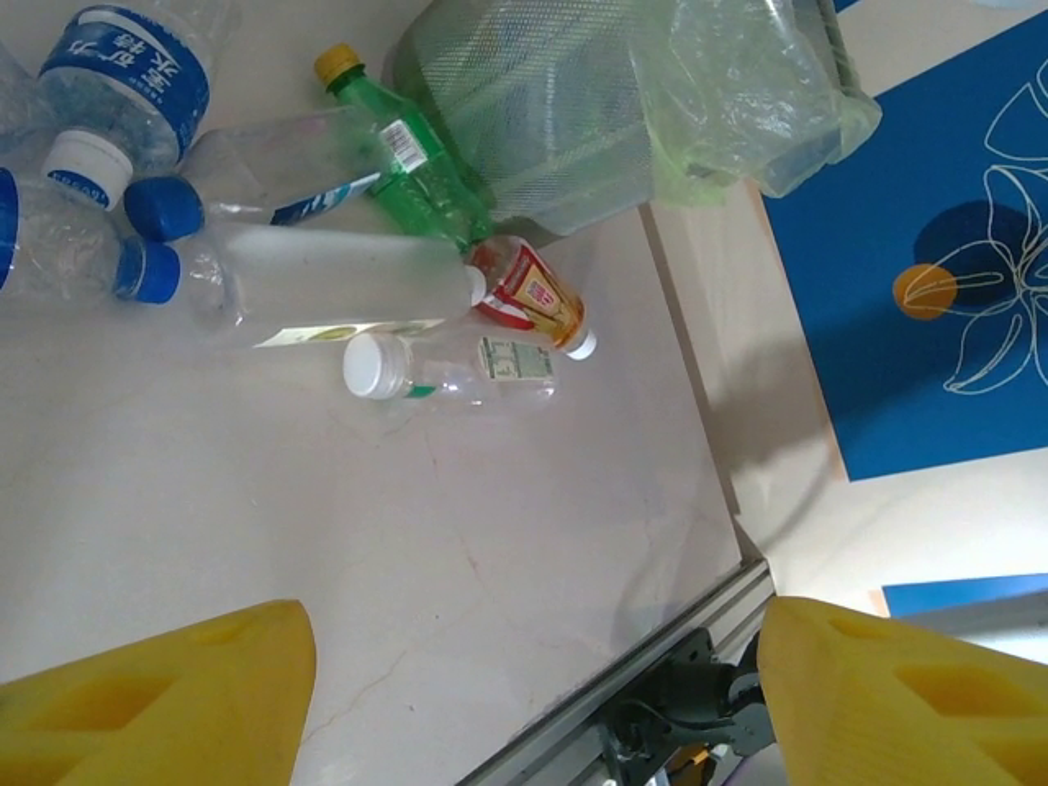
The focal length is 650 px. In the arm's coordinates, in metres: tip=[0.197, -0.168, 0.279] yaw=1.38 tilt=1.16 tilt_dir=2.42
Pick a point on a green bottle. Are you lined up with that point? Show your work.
Green bottle: pixel (423, 192)
Where the gripper would land if it went straight down: (30, 683)
Error right in the picture ≈ 0.129 m
Error up in the picture ≈ 0.310 m
Picture right, in the arm's axes = (cos(yaw), sin(yaw)) = (cos(1.38), sin(1.38)) = (0.190, 0.982)
Picture up, in the arm's axes = (-sin(yaw), cos(yaw)) = (-0.982, 0.190)
Move = error right * picture right + error up * picture up = 0.129 * (0.190, 0.982) + 0.310 * (-0.982, 0.190) = (-0.280, 0.186) m
New position = tip + move = (0.197, -0.168) + (-0.280, 0.186) = (-0.083, 0.018) m
Distance to move = sqrt((-0.280)^2 + 0.186^2) = 0.336 m
Lined up (within 0.02 m)? 0.336 >= 0.02, so no
